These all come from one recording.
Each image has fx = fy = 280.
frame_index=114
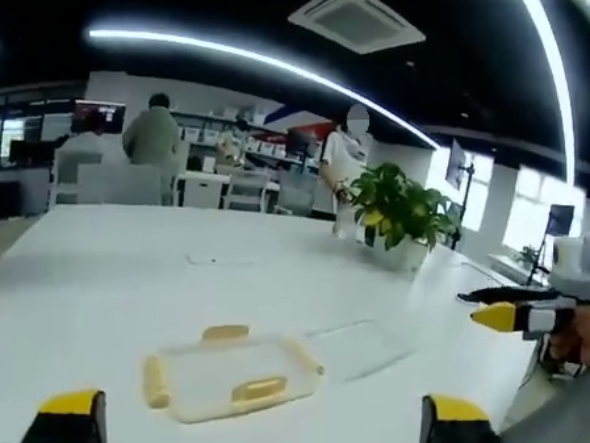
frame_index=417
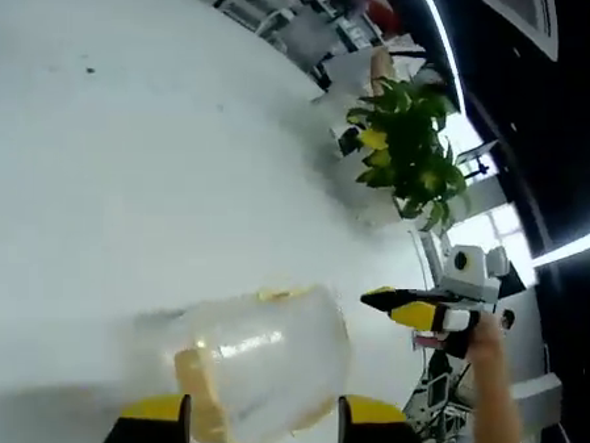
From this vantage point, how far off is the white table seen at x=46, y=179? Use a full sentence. The photo places the white table seen at x=46, y=179 at a depth of 15cm.
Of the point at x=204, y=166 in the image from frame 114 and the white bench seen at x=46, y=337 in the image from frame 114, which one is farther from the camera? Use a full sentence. Of the pair the white bench seen at x=46, y=337 in the image from frame 114 and the point at x=204, y=166 in the image from frame 114, the one farther out is the point at x=204, y=166 in the image from frame 114.
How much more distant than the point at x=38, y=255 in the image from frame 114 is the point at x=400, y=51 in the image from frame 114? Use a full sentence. The point at x=400, y=51 in the image from frame 114 sits deeper in the scene than the point at x=38, y=255 in the image from frame 114, by 269cm.
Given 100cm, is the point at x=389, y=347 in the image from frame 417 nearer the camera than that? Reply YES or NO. YES
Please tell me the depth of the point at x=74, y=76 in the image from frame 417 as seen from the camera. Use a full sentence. The z-distance from the camera to the point at x=74, y=76 in the image from frame 417 is 20cm.
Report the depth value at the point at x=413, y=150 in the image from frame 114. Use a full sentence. In camera coordinates, the point at x=413, y=150 in the image from frame 114 has a depth of 642cm.
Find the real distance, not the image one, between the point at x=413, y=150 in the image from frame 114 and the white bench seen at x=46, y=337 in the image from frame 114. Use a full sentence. The Euclidean distance from the point at x=413, y=150 in the image from frame 114 to the white bench seen at x=46, y=337 in the image from frame 114 measures 730cm.
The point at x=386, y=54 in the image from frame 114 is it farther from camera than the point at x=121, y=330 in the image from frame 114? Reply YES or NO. YES
